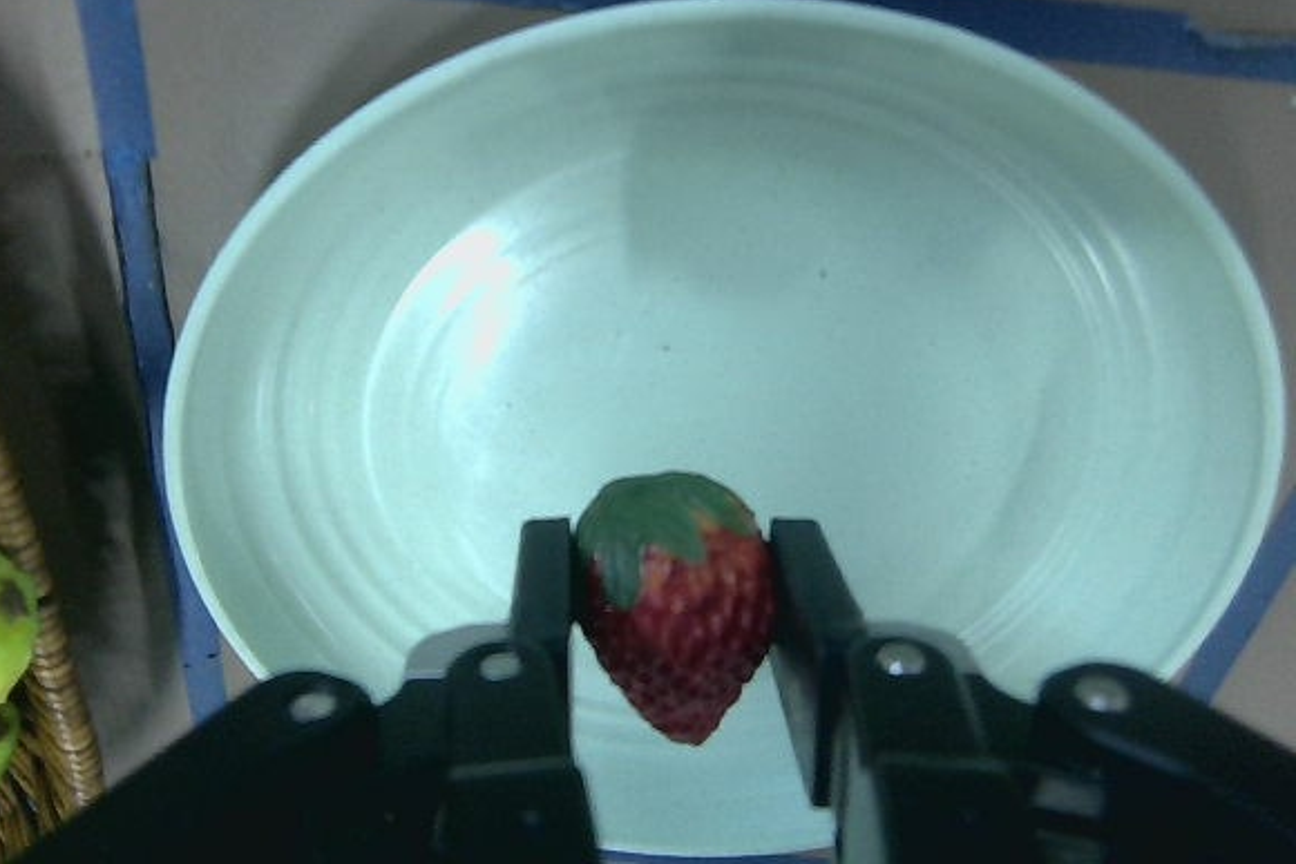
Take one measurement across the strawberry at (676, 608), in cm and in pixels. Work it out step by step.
Actual size ≈ 3.8 cm
Edges: (672, 472), (681, 742)
Size in the image = √((681 - 672)² + (742 - 472)²) = 270 px
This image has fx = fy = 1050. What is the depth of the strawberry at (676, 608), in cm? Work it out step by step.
Distance from the camera = focal length · actual size / size in the image = 1050 · 3.8 / 270 = 14.8 cm
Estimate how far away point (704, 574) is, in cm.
13.5
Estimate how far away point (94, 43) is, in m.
0.174
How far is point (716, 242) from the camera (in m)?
0.181
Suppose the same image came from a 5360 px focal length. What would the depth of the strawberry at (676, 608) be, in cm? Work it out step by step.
Distance from the camera = focal length · actual size / size in the image = 5360 · 3.8 / 270 = 75.4 cm
